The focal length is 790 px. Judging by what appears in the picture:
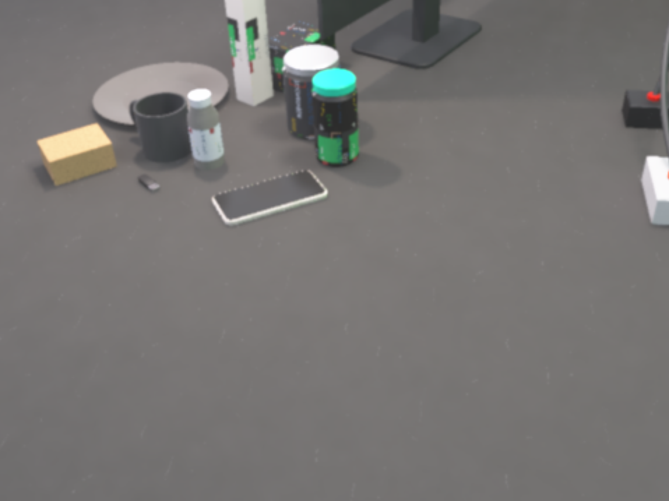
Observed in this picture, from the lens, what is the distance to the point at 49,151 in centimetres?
110.9

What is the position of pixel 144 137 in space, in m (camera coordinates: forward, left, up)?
(1.133, 0.277, 0.165)

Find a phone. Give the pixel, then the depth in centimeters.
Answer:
(268, 197), 105.4 centimeters

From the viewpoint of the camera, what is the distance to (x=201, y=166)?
1128 mm

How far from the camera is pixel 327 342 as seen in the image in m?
0.85

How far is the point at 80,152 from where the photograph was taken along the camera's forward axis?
1.10 m

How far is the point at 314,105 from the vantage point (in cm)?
107.2

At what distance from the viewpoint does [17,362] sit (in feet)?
2.75

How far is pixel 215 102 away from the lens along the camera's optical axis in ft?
4.14

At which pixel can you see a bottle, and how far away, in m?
(204, 131), 1.091 m

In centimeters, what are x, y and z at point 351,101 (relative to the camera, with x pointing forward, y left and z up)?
(106.0, -2.2, 20.2)

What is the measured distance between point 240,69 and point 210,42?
10.91 inches

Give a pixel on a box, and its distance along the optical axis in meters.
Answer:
(77, 154), 1.103 meters

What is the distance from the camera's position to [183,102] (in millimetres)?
1154

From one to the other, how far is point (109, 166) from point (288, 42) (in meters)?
0.37

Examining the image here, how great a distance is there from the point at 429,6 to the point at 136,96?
1.768 feet

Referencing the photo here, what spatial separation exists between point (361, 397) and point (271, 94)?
66.7 cm
